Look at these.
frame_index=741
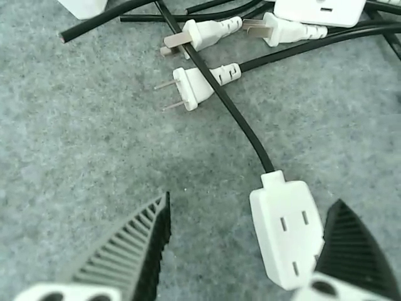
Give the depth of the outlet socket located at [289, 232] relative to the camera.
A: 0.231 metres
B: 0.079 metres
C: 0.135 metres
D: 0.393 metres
C: 0.135 metres
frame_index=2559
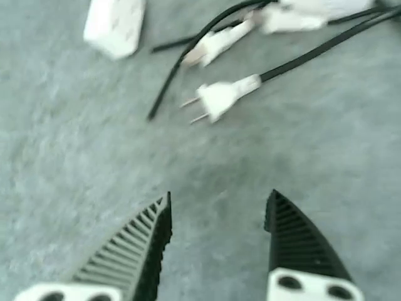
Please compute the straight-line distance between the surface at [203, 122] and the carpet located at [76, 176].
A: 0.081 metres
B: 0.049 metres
A: 0.081 metres
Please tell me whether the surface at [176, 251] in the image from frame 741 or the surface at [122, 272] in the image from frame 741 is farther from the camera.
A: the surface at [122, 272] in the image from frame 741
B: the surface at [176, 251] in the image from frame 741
B: the surface at [176, 251] in the image from frame 741
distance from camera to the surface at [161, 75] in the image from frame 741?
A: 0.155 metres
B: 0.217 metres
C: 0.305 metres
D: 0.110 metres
A: 0.155 metres
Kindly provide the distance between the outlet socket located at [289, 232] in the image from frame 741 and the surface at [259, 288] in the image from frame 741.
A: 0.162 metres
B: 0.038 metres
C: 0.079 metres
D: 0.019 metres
B: 0.038 metres
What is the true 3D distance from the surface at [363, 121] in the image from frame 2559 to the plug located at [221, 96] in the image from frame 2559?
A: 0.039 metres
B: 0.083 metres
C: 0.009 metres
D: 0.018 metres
B: 0.083 metres
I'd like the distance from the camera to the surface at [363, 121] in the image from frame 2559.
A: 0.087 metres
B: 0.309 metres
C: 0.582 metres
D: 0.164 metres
D: 0.164 metres
